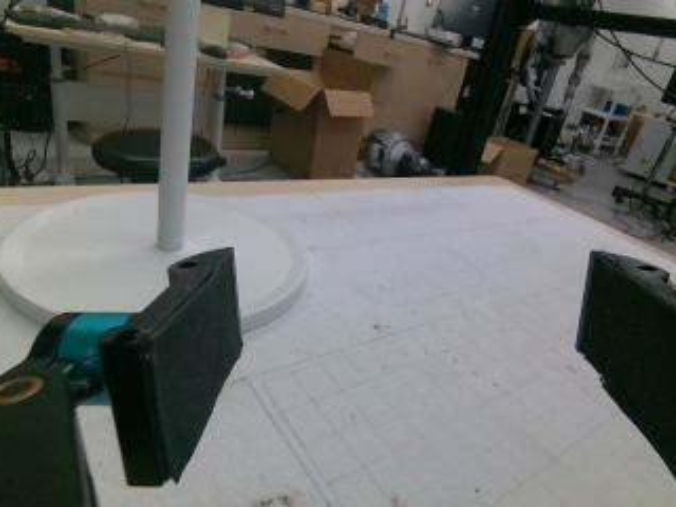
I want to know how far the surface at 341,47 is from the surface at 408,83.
1.9 feet
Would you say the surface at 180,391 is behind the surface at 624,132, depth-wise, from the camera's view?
no
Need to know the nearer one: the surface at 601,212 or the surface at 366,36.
the surface at 366,36
